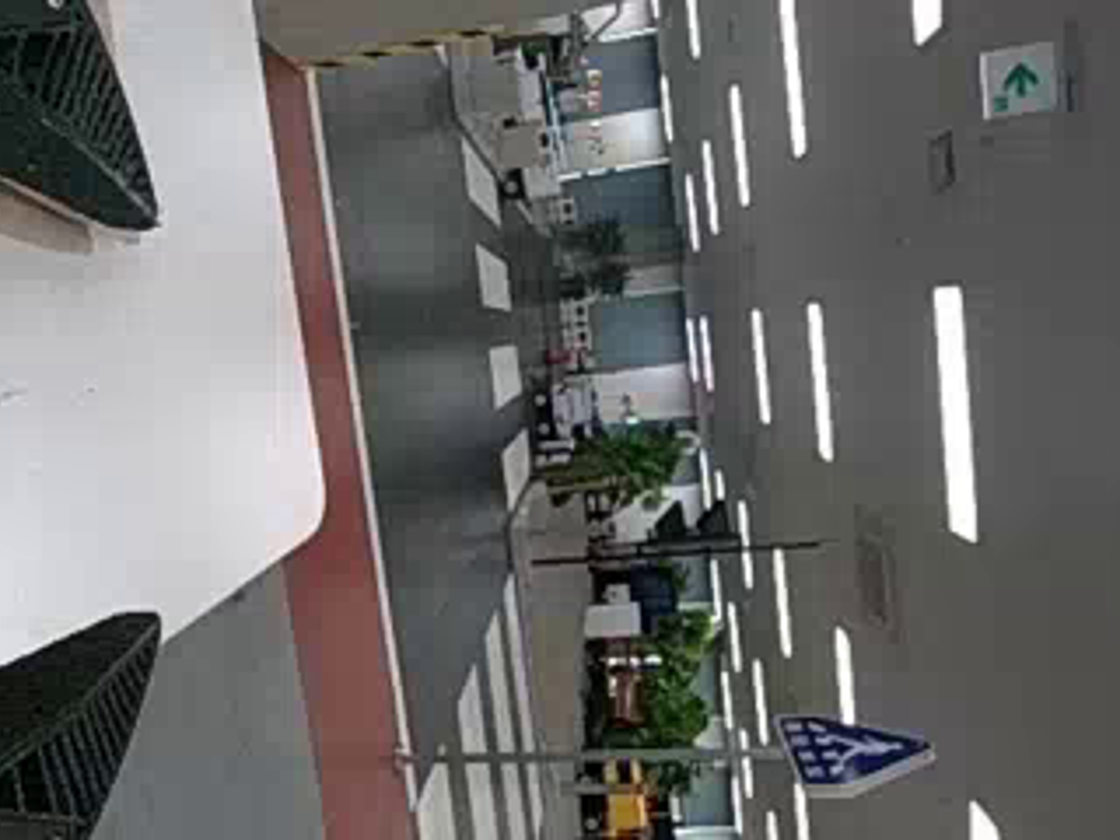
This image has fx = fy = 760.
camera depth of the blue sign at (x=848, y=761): 2.68 m
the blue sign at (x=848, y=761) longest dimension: 0.48 m
